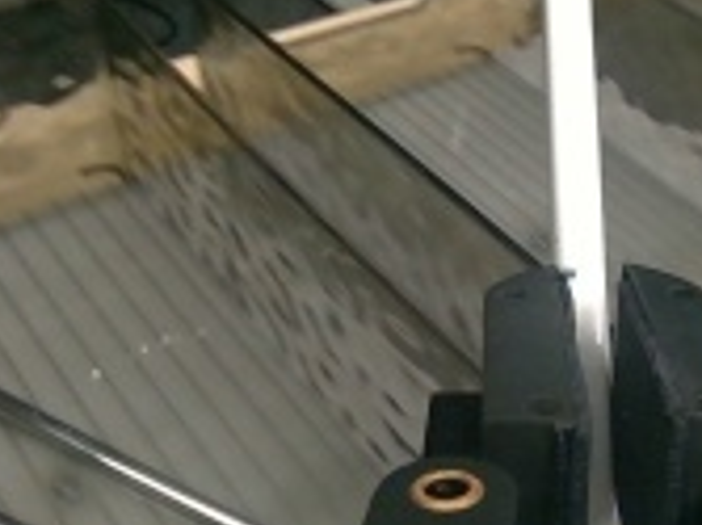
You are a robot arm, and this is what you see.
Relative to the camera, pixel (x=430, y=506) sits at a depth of 67 mm.
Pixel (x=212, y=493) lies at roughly 264 mm from the camera.
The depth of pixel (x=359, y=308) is 239 mm.
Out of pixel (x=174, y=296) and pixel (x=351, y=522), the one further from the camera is pixel (x=174, y=296).
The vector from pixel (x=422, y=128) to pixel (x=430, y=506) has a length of 343 mm.
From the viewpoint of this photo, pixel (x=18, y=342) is 303 mm away.
